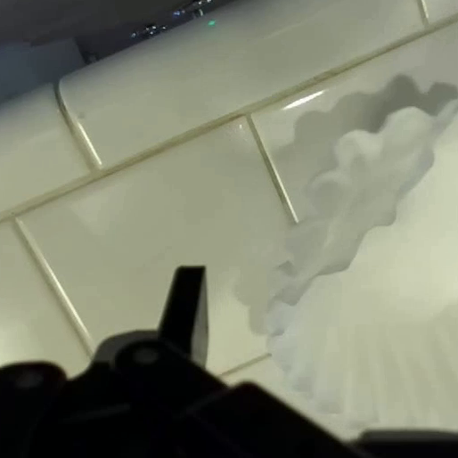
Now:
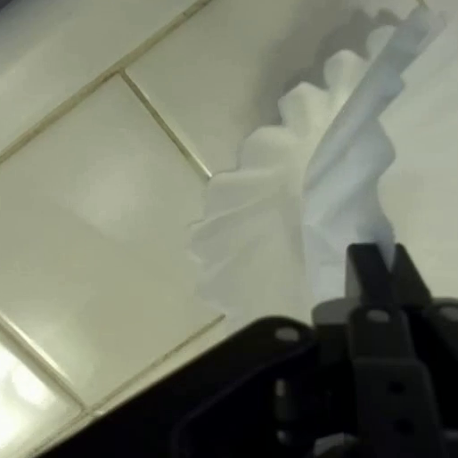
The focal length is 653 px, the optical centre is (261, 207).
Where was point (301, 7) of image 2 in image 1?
[413, 96]
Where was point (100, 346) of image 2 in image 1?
hidden
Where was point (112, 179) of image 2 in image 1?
[211, 207]
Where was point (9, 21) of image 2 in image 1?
[162, 50]
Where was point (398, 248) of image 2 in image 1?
moved
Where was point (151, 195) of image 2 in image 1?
[241, 229]
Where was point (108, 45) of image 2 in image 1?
[242, 90]
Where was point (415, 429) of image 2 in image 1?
on the gripper
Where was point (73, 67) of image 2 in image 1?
[207, 102]
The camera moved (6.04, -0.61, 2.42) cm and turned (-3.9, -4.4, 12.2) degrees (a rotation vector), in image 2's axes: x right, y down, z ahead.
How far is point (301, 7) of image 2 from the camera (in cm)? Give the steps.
Match in image 1: (413, 96)
Lens distortion: small
With the camera's turn undone = (413, 96) rotated by (3.9, 4.4, -12.2) degrees = (436, 11)
Parallax in x = 436 - 301 = 135 px
Pixels from centre = 436 - 261 = 175 px
Depth = (focal length * move right - pixels from centre * move ahead) / parallax = (653 * 6.04 - 175 * 2.42) / 135 = (3944.12 - 423.5) / 135 = 3520.62 / 135 = 26.1 cm
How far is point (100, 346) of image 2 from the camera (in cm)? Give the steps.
Match in image 1: hidden, so can't triangulate
Depth ≈ 29.7 cm
